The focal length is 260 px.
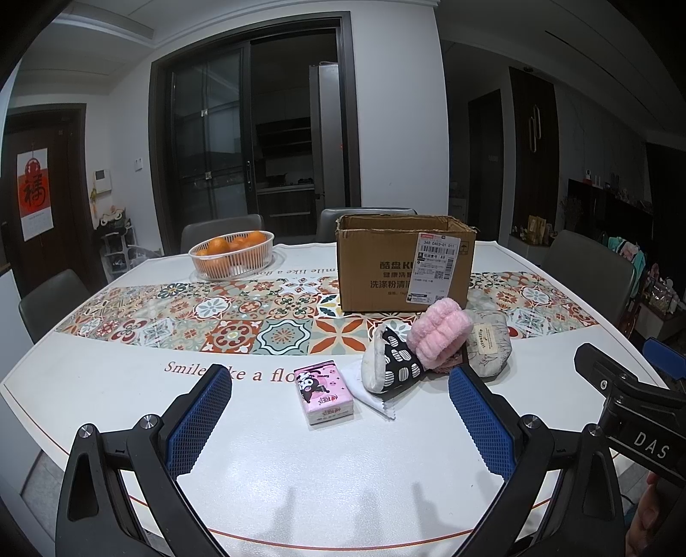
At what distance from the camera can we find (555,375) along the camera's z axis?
0.907ft

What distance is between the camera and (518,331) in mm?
384

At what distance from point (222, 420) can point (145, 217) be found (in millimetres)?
2120

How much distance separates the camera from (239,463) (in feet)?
0.705

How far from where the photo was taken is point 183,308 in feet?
1.696

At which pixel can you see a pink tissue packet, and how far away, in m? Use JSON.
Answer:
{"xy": [324, 396], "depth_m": 0.268}

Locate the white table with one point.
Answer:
(107, 385)

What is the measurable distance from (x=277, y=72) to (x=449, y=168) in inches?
102.74

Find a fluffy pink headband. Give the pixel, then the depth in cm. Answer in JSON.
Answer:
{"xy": [439, 334], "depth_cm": 28.8}

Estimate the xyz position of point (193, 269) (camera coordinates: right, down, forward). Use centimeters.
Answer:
(-46.6, -6.9, 74.3)

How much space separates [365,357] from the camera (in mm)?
328

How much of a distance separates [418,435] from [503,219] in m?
3.055

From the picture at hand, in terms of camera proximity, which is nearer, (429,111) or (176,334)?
(176,334)

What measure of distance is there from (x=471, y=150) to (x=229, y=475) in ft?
13.401

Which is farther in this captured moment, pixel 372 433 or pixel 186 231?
pixel 186 231

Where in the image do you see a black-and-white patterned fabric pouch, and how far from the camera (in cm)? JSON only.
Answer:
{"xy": [392, 360], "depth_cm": 28.5}

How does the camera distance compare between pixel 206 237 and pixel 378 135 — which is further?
pixel 378 135

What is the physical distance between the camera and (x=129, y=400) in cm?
26.8

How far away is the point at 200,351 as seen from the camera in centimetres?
38.3

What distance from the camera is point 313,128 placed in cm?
162.9

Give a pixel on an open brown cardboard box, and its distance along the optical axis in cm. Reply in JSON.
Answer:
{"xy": [405, 261], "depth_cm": 42.0}

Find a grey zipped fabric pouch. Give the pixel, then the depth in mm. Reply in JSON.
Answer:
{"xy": [489, 347], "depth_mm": 304}

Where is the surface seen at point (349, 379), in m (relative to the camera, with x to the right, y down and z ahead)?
(0.012, 0.111, 0.320)
